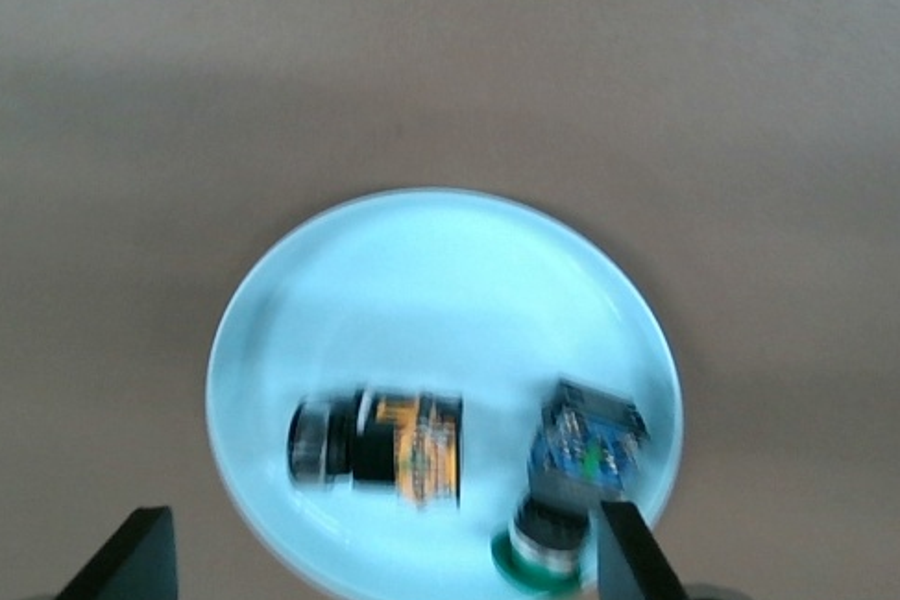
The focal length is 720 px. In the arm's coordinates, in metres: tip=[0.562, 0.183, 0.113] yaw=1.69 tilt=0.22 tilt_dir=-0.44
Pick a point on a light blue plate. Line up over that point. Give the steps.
Light blue plate: at (461, 294)
Spot straight below the gripper: (446, 322)
Gap right in the image ≈ 0.006 m
Gap up in the image ≈ 0.011 m
Image right, in the arm's axes = (cos(yaw), sin(yaw)) = (cos(1.69), sin(1.69)) = (-0.119, 0.993)
Image up, in the arm's axes = (-sin(yaw), cos(yaw)) = (-0.993, -0.119)
Move = gap right · image right + gap up · image up = 0.006 · (-0.119, 0.993) + 0.011 · (-0.993, -0.119) = (-0.012, 0.005) m
Goal = tip + move = (0.562, 0.183) + (-0.012, 0.005) = (0.550, 0.188) m
Distance to move = √((-0.012)² + 0.005²) = 0.013 m
Lined up before moving (within 0.02 m)? 0.013 < 0.02, so yes
